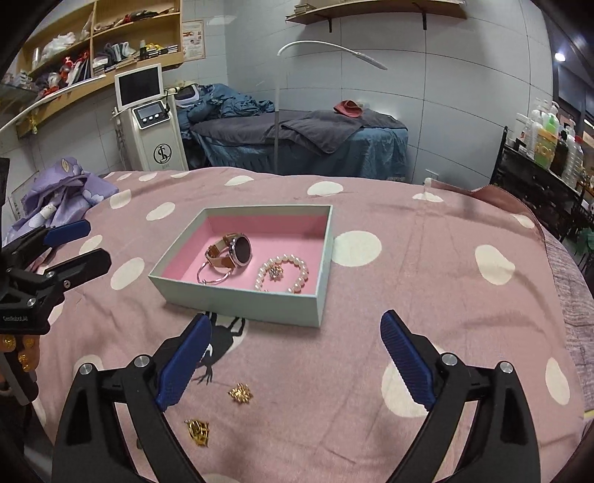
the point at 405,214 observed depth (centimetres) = 31.8
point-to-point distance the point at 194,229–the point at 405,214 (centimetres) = 31.6
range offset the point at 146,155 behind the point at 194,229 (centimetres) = 80.0
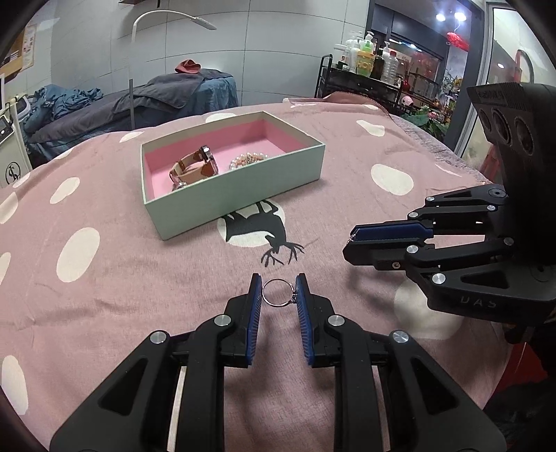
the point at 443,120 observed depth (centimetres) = 274.0
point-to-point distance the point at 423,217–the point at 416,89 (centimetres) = 505.9
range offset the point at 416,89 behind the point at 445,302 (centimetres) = 307.9
